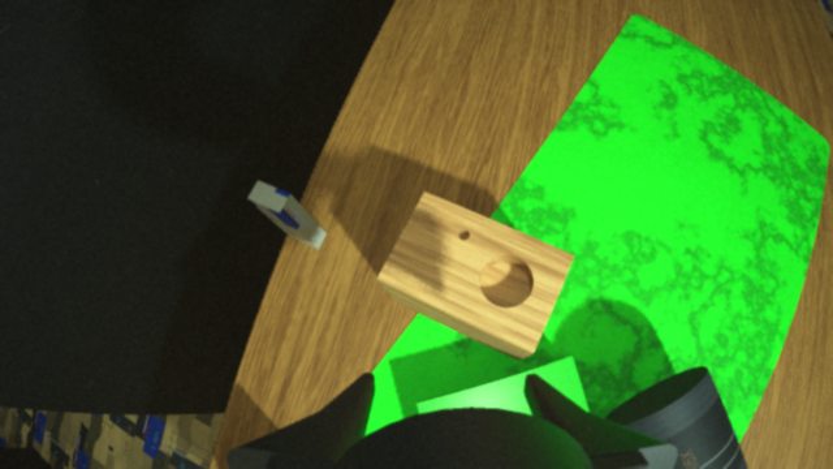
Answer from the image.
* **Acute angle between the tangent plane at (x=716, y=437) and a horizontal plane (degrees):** 18
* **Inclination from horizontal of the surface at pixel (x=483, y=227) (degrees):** 0
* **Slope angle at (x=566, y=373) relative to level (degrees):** 0
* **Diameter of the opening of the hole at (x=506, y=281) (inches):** 1.0
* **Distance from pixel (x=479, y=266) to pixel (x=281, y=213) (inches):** 4.4
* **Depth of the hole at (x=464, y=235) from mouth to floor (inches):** 0.2
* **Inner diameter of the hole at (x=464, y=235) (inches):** 0.2
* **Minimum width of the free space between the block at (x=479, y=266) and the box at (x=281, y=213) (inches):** 2.6
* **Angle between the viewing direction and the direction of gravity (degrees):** 21
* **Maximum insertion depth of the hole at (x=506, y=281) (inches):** 0.6
